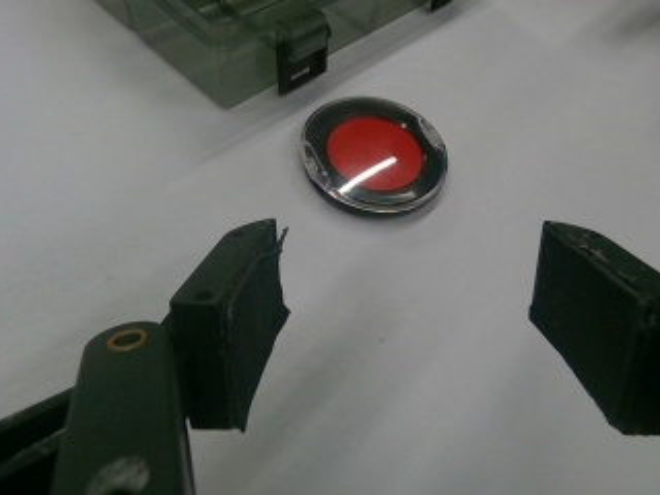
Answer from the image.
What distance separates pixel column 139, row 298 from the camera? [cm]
15.0
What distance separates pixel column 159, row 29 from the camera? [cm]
19.1
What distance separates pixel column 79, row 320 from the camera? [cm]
14.5
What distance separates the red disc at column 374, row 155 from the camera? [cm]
18.3
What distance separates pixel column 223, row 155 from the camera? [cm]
18.4
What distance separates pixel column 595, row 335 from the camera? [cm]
6.6
